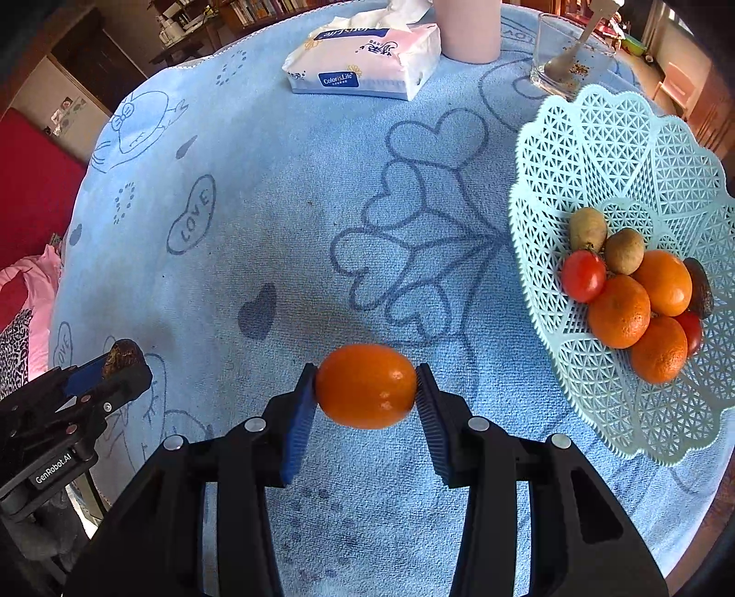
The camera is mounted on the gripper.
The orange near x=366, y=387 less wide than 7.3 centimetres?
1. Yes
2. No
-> 1
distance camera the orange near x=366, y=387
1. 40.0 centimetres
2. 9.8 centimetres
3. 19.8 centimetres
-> 2
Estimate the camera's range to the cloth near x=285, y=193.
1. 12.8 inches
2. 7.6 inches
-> 2
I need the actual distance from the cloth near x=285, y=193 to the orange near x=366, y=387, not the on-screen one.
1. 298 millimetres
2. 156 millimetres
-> 2
